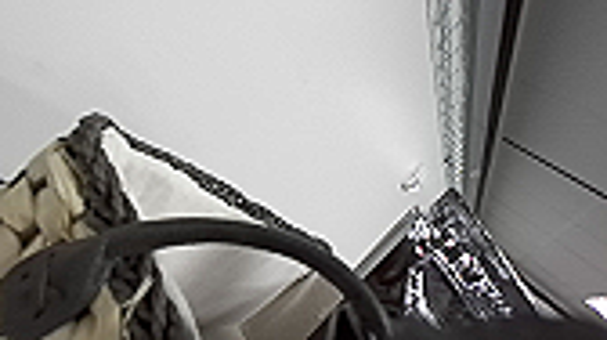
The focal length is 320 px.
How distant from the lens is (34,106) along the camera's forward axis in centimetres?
43.2

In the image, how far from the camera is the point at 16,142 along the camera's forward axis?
44.1 cm

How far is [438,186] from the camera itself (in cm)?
169.8

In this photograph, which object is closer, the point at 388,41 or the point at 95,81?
the point at 95,81

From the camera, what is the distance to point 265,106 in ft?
2.266

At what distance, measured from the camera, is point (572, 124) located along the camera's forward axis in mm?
1399

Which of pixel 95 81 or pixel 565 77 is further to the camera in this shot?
pixel 565 77

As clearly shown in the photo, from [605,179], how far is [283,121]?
164.3cm

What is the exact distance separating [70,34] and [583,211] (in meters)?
2.354

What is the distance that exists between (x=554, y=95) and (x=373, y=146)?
913mm

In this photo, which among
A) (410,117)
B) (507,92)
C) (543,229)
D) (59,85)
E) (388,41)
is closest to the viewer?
(59,85)

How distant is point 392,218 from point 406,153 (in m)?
0.435

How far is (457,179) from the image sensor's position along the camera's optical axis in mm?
1658

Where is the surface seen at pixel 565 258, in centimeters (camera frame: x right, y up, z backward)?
(193.4, -57.8, -233.7)

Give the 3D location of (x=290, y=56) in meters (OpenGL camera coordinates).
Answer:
(-0.017, 0.245, -0.646)

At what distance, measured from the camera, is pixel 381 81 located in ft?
2.858

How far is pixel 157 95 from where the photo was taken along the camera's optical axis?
1.754ft
